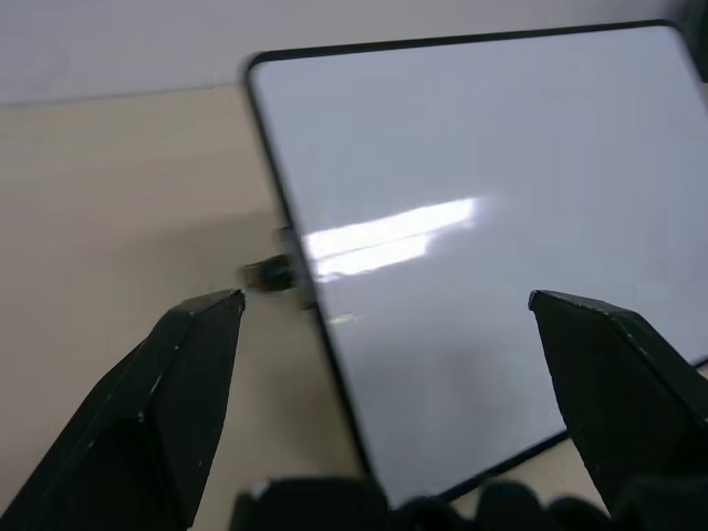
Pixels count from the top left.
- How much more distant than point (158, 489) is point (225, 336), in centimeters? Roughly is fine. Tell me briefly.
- Relative to the camera, point (225, 336) is deeper than point (158, 489) by 3 centimetres.
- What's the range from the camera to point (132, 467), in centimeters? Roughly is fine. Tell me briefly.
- The camera sees point (132, 467) at a depth of 6 centimetres.
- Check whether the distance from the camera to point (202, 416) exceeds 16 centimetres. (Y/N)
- N
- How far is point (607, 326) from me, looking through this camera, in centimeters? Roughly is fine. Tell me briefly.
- Point (607, 326) sits 8 centimetres from the camera.
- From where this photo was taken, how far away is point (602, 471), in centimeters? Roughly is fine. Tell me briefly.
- Point (602, 471) is at a depth of 7 centimetres.
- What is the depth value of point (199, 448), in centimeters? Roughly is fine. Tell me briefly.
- Relative to the camera, point (199, 448) sits at a depth of 7 centimetres.
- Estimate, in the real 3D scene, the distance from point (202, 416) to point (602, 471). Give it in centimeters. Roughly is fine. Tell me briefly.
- The distance from point (202, 416) to point (602, 471) is 7 centimetres.
